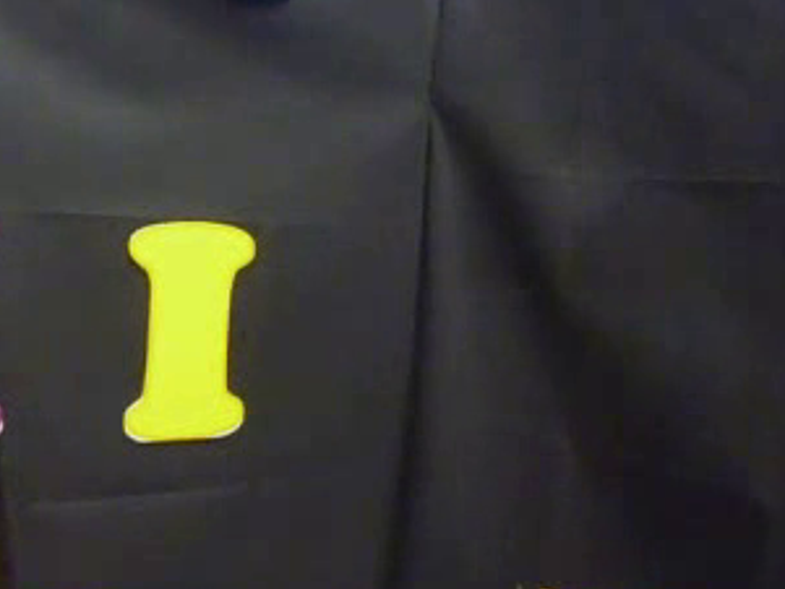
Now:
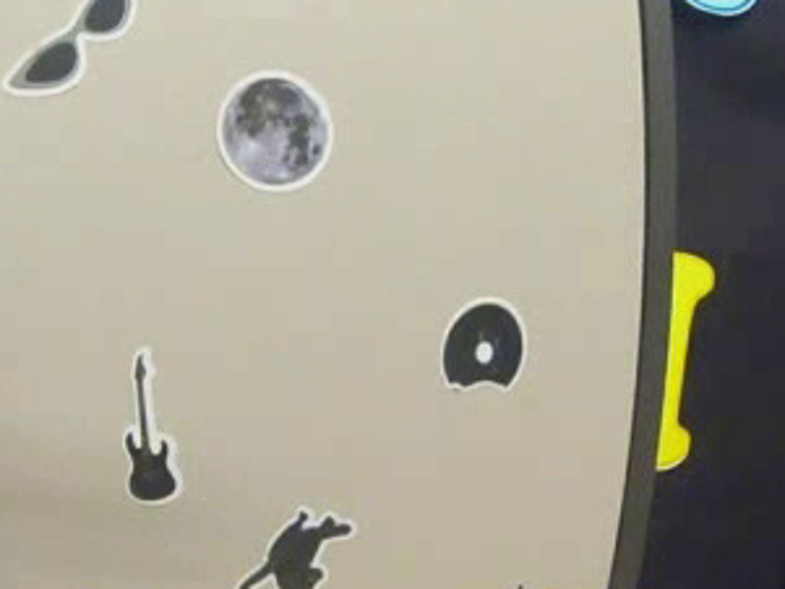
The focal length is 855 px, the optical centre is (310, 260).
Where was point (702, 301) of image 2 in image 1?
[243, 270]
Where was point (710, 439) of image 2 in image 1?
[262, 408]
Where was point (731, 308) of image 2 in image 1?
[278, 278]
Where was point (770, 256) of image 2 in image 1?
[324, 227]
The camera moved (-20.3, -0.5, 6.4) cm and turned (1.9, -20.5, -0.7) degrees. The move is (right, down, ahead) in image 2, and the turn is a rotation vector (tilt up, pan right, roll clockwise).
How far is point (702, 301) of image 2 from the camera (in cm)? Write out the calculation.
Same point in image 1: (243, 270)
Lens distortion: too large to triangulate
Depth by eye ≈ 106.8 cm
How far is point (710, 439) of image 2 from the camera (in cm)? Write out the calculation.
Same point in image 1: (262, 408)
Lens distortion: too large to triangulate
Depth by eye ≈ 109.5 cm
